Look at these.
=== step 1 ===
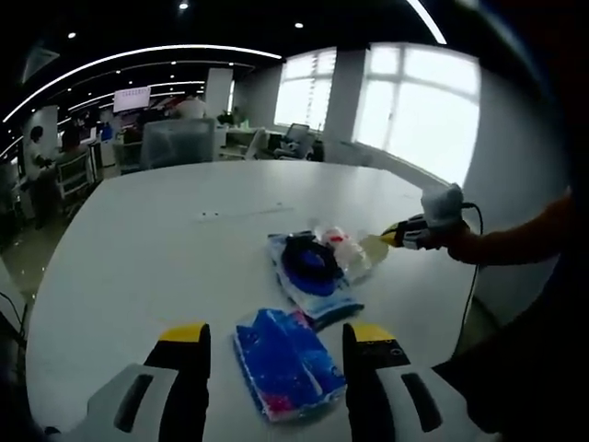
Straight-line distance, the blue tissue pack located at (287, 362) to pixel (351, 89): three thousand one hundred sixty-two millimetres.
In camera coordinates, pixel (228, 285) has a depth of three hundred seventeen millimetres.
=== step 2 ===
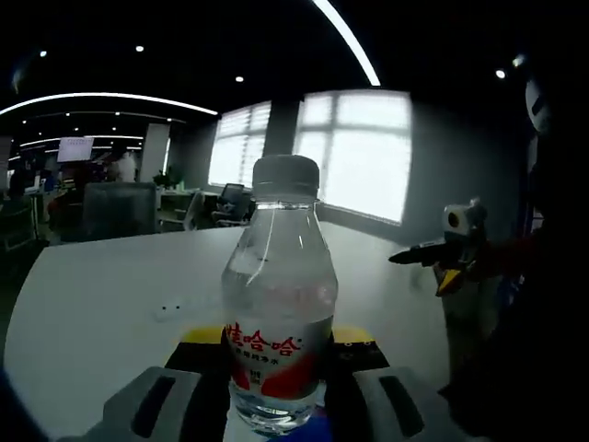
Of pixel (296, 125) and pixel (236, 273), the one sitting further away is pixel (296, 125).
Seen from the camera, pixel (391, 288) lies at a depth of six hundred twenty-one millimetres.
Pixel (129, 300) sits three hundred forty-one millimetres from the camera.
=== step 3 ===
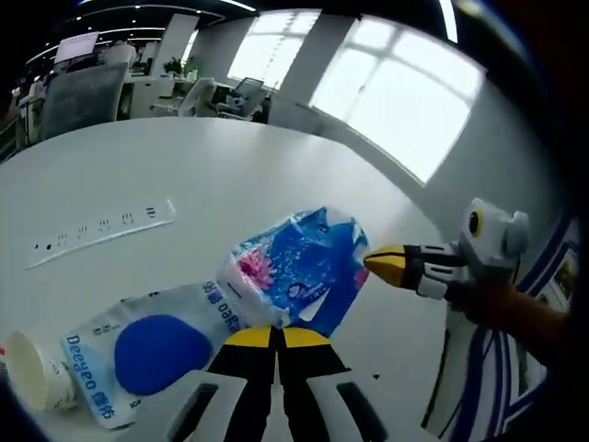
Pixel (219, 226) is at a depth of two hundred ninety-five millimetres.
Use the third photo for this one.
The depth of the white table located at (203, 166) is three hundred eighty-eight millimetres.
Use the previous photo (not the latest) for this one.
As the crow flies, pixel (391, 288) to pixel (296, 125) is two thousand eight hundred seventy-nine millimetres.
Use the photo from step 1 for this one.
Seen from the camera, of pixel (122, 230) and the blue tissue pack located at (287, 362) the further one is pixel (122, 230).
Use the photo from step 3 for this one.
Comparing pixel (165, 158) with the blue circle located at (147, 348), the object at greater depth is pixel (165, 158).
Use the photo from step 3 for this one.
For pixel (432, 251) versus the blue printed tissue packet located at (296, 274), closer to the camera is the blue printed tissue packet located at (296, 274).
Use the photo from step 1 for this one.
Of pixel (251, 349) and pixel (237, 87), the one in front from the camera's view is pixel (251, 349).
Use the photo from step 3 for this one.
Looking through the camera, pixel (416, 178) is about one thousand five hundred eight millimetres away.
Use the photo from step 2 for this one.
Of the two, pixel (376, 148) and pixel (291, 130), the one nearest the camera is pixel (376, 148).
